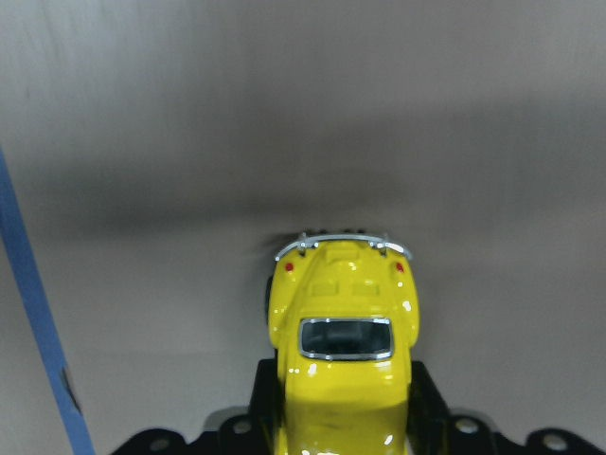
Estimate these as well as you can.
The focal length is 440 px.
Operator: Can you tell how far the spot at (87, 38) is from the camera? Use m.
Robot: about 0.129 metres
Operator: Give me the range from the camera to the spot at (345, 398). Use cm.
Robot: about 11.5 centimetres
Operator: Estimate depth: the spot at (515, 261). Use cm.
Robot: about 14.1 centimetres
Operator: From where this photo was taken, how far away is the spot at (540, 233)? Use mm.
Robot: about 137 millimetres
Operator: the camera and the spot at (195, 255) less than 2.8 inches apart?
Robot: no
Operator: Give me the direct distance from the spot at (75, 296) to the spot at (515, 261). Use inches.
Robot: about 6.1 inches
